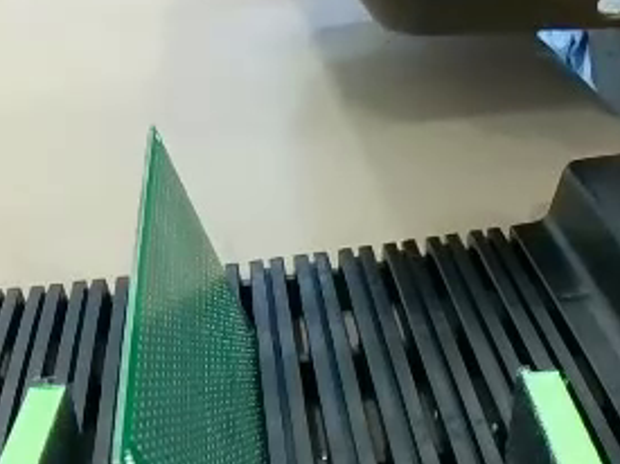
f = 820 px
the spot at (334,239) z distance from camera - 33 centimetres
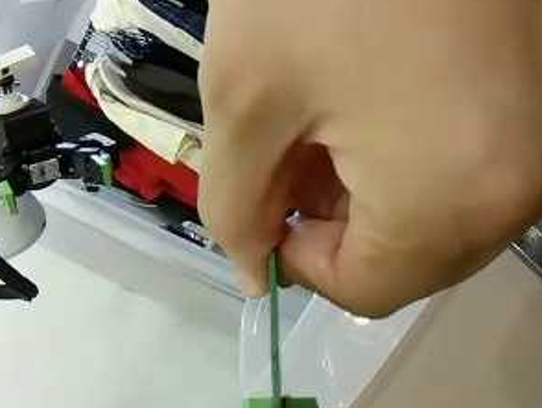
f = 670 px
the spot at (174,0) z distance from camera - 166 centimetres
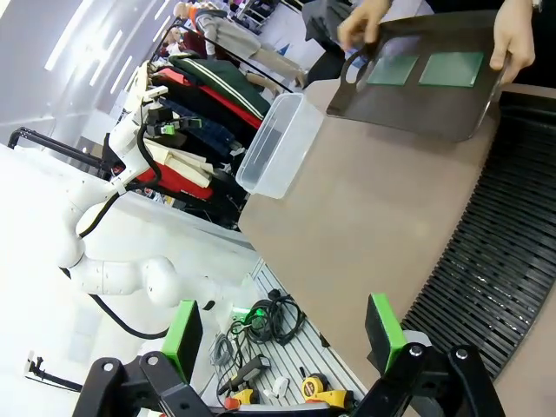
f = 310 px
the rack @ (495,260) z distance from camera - 35 centimetres
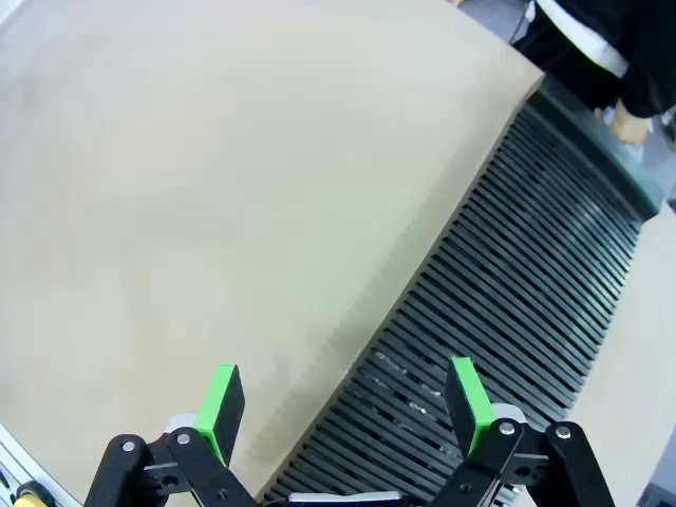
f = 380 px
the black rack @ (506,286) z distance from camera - 27 centimetres
